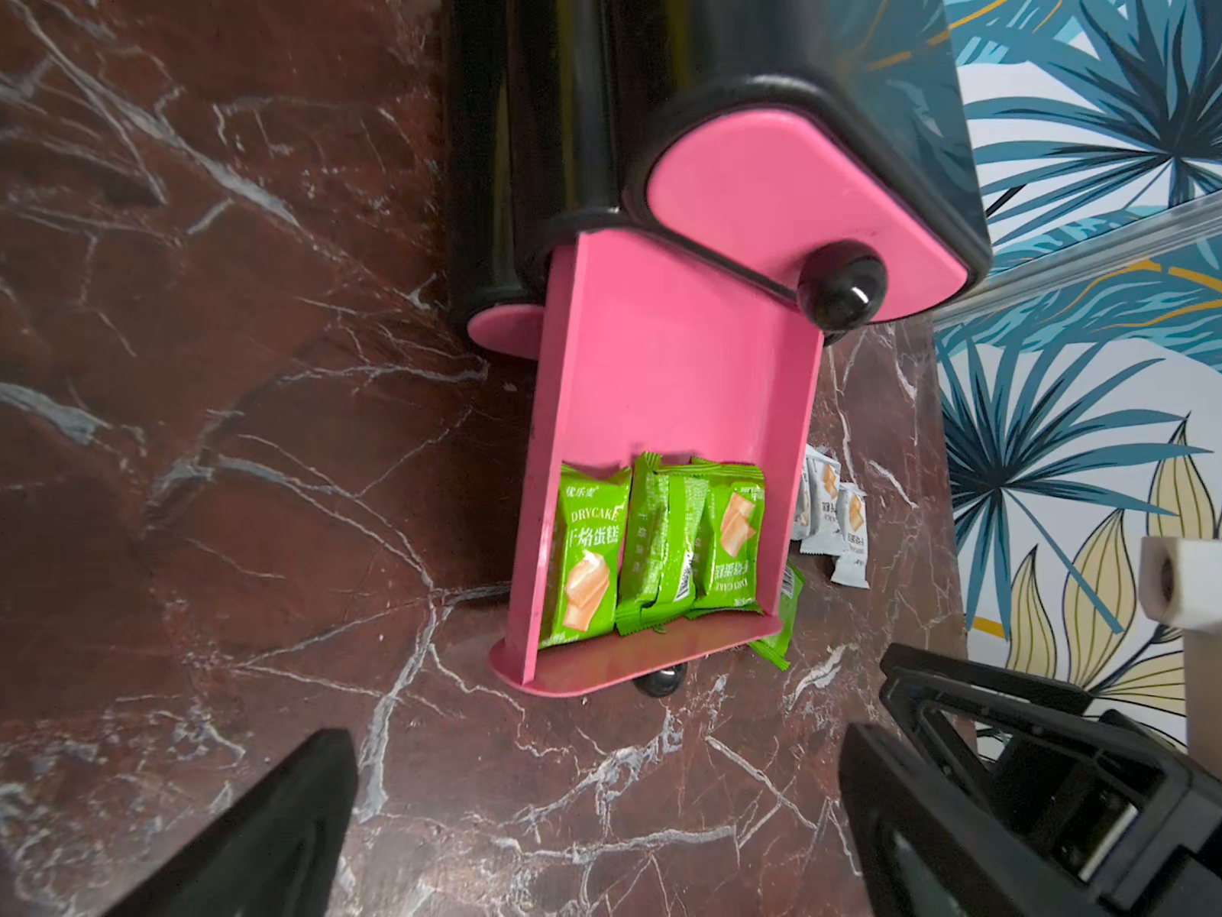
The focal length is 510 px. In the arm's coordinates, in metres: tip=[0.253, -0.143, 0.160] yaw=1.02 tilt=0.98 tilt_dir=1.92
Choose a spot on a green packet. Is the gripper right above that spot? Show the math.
Green packet: at (590, 520)
Where the gripper would land: (342, 666)
Gap right in the picture ≈ 0.075 m
Gap up in the picture ≈ 0.054 m
Picture right, in the arm's axes = (cos(yaw), sin(yaw)) = (cos(1.02), sin(1.02)) = (0.523, 0.852)
Picture up, in the arm's axes = (-sin(yaw), cos(yaw)) = (-0.852, 0.523)
Move = gap right × picture right + gap up × picture up = 0.075 × (0.523, 0.852) + 0.054 × (-0.852, 0.523) = (-0.007, 0.092) m
Target = tip + move = (0.253, -0.143) + (-0.007, 0.092) = (0.246, -0.051) m
Distance to move = √((-0.007)² + 0.092²) = 0.092 m
Lined up (within 0.02 m)? 0.092 ≥ 0.02, so no
